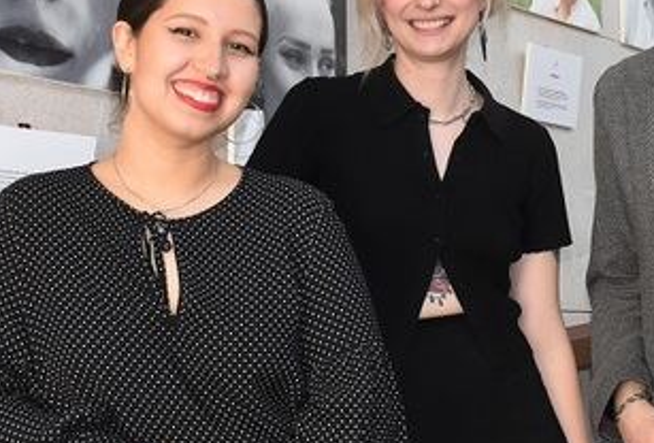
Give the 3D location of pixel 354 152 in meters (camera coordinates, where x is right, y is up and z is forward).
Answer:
(0.04, 0.10, 2.06)

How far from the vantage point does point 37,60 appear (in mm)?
2356

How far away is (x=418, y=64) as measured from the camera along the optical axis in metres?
2.13

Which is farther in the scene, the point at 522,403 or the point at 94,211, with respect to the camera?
the point at 522,403

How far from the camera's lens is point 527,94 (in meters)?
3.62

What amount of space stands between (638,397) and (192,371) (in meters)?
0.76

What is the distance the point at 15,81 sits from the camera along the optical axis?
233 cm

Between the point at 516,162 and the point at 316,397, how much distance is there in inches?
27.0

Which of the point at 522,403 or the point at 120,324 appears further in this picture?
the point at 522,403

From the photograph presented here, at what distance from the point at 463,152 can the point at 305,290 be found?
55cm

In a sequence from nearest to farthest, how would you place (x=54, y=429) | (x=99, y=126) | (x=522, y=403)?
(x=54, y=429)
(x=522, y=403)
(x=99, y=126)

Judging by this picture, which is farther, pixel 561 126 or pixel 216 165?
pixel 561 126

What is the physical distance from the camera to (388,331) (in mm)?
2010

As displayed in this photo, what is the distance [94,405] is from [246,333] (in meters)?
0.18

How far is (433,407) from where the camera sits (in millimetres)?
1994

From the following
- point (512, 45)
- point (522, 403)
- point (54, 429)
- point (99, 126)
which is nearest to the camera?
point (54, 429)

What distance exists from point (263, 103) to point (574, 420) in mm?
984

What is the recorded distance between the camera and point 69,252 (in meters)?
1.59

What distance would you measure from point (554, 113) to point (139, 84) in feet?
7.19

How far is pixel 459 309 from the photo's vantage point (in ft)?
6.72

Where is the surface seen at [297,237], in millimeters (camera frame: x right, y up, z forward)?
(-35, -19, 1669)

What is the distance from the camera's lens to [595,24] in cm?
390

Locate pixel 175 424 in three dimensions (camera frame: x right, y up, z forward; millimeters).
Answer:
(-163, -222, 1548)
